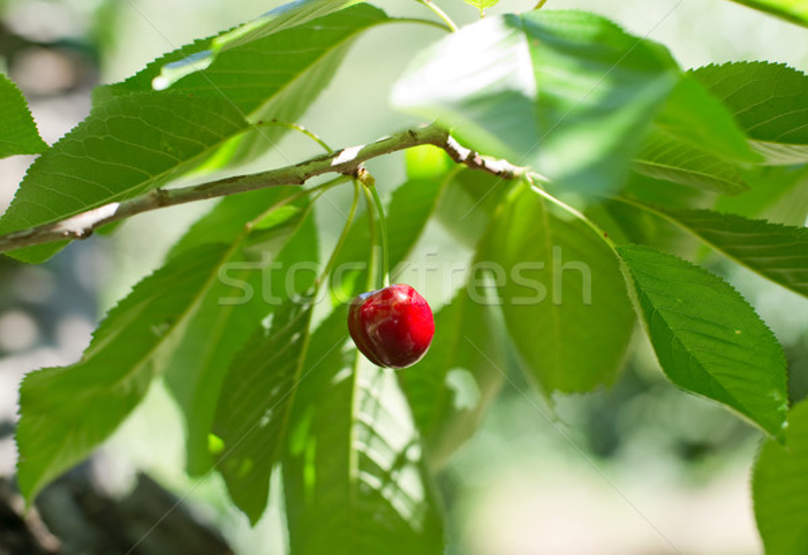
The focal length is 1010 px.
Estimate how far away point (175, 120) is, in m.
0.269
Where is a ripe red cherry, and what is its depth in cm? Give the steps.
Location: (391, 326)
Edge pixels: (349, 310), (431, 341)
Size in the image = √((431 - 349)² + (341 - 310)²) = 88 px
Actual size ≈ 2.3 cm
Distance = focal length × actual size / size in the image = 1010 × 2.3 / 88 = 26.4 cm
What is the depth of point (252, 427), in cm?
30.2
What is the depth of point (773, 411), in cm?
23.8
